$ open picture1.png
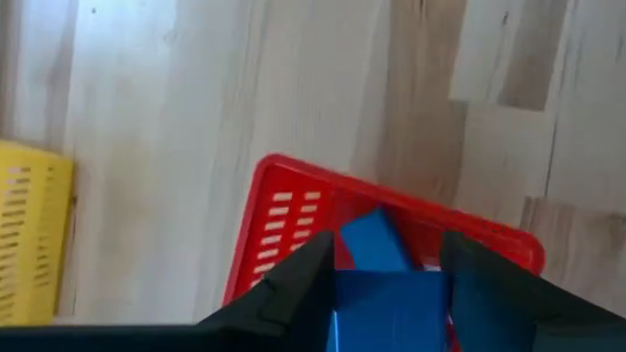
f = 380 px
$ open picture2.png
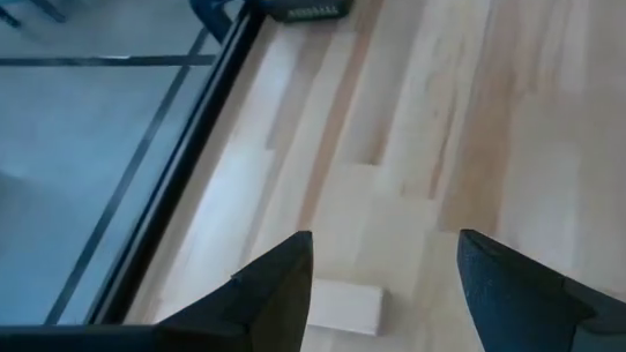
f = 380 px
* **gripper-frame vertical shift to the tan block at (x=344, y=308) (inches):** down 4.1
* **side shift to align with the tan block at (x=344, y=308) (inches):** left 0.7
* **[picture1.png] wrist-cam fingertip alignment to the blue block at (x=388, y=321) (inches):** left 0.1, down 0.3
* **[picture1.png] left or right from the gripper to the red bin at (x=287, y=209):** left
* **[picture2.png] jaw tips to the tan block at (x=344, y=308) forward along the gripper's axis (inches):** 4.2
